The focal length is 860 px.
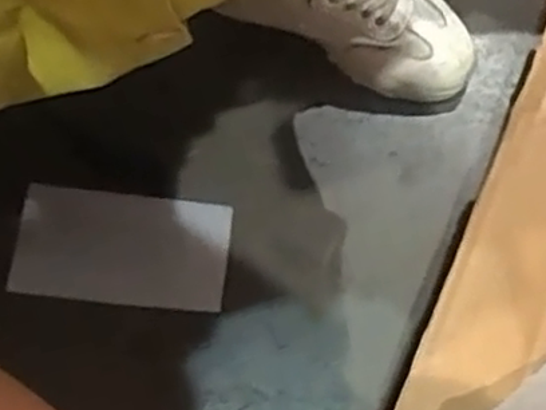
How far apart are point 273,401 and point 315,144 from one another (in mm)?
198

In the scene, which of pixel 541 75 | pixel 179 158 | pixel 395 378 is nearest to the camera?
pixel 541 75

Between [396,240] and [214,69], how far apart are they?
19.5 cm

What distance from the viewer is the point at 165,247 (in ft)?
1.967

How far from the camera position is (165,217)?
60.8 cm

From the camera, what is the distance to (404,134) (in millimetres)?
648

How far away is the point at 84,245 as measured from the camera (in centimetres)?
60.0

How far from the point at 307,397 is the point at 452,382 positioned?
0.149m

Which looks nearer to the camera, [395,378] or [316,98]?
[395,378]

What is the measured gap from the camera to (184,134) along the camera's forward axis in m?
0.641

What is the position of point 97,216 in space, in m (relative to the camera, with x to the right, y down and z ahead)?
(-0.125, 0.008, 0.607)

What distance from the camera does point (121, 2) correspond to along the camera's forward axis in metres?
0.257

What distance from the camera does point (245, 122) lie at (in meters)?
0.647

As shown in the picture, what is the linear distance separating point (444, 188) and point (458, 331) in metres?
0.201

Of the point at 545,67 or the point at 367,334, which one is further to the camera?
the point at 367,334

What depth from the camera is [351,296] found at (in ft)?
1.933

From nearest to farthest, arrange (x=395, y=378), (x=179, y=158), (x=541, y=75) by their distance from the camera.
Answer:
1. (x=541, y=75)
2. (x=395, y=378)
3. (x=179, y=158)

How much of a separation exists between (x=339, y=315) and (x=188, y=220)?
12.6 centimetres

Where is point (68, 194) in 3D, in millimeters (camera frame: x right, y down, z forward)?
(-146, -7, 612)

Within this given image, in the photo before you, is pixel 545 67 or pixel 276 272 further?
pixel 276 272

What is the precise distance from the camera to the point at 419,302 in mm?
586

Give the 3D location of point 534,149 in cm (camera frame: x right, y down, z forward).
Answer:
(14.9, -3.2, 49.0)

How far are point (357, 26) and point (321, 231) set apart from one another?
14.9 centimetres
